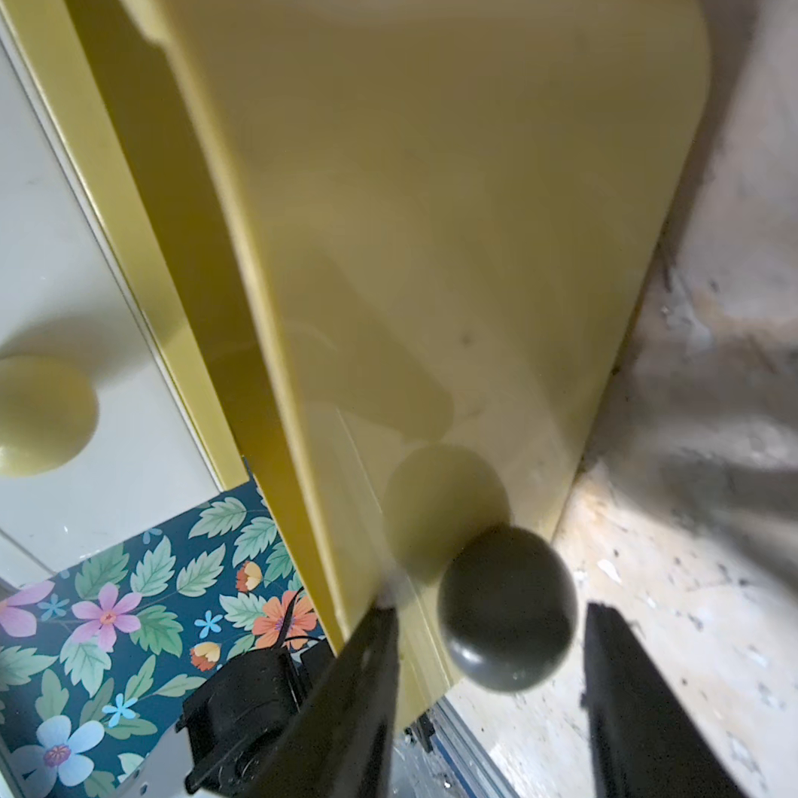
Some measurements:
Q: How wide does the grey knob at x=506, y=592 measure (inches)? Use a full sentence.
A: The width across the grey knob at x=506, y=592 works out to 1.0 in.
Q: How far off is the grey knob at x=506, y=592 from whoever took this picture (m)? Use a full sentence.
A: The grey knob at x=506, y=592 appears at a camera distance of 0.090 m.
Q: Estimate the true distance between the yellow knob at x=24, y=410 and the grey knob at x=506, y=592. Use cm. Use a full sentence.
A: Going straight from the yellow knob at x=24, y=410 to the grey knob at x=506, y=592 covers 12.0 cm.
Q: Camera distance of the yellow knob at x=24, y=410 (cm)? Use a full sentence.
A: Along the camera's viewing axis, the yellow knob at x=24, y=410 is 12.1 cm out.
